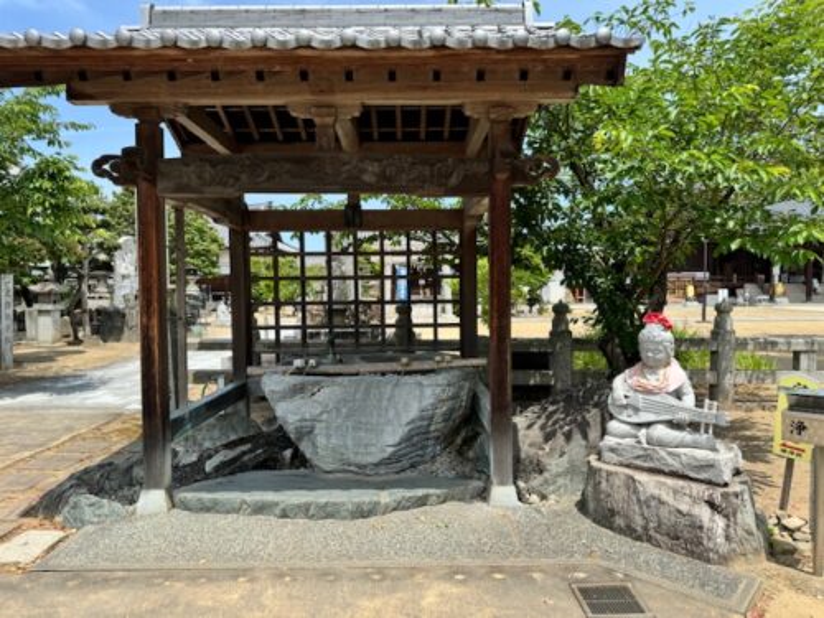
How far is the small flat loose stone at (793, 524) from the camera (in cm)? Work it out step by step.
Edge pixels: (780, 518), (804, 527)
Actual size: about 19.2 cm
Size in pixels = sqrt((804 - 780)^2 + (527 - 518)^2) = 26 px
Focal length: about 590 px
Depth = focal length * actual size / size in pixels = 590 * 19.2 / 26 = 435.7 cm
